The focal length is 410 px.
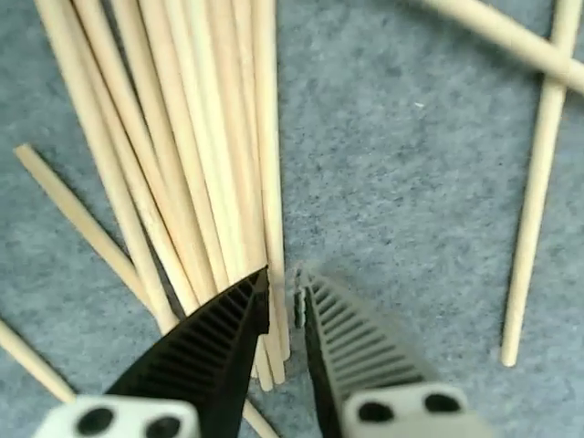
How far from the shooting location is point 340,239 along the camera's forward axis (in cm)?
13.5

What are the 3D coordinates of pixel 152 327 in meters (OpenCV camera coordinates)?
(-0.051, 0.040, 0.150)

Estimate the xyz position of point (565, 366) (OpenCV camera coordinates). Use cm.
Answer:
(11.2, 6.1, 16.9)

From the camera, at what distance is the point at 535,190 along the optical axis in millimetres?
126

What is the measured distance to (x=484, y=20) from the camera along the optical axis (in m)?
0.10

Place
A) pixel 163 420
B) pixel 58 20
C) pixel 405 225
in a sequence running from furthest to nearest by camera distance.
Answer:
pixel 405 225 → pixel 58 20 → pixel 163 420

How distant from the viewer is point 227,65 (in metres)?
0.11

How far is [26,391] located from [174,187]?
113mm

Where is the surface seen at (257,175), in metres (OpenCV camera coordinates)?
(-0.010, -0.013, 0.123)

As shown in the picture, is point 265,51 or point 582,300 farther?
point 582,300

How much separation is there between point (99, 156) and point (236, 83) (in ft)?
0.14

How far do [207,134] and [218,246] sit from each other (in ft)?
0.12

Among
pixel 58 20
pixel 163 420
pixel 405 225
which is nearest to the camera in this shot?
pixel 163 420

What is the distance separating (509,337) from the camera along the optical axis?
6.10 inches

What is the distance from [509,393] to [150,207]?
0.17 meters

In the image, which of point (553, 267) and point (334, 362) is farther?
point (553, 267)

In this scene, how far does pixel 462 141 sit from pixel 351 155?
0.106 ft

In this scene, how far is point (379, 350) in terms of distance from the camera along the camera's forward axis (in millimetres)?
93

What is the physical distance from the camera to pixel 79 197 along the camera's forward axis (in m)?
0.12

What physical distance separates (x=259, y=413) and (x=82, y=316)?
3.23 inches

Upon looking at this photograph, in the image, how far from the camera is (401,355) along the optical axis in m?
0.09

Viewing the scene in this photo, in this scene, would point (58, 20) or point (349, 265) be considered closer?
point (58, 20)

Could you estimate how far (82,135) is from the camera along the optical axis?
11.5 cm
